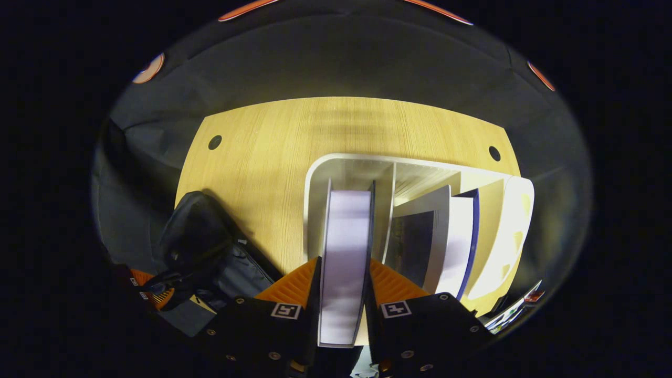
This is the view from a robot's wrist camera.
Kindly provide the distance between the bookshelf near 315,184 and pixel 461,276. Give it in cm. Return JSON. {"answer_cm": 17.4}
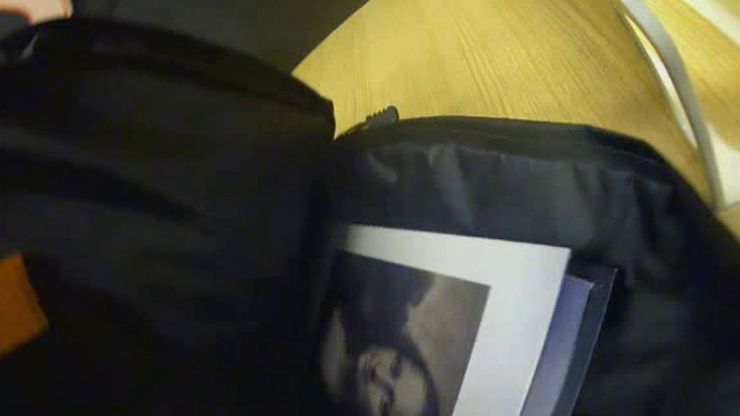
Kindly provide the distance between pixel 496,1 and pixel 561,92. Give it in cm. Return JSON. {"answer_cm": 15.5}
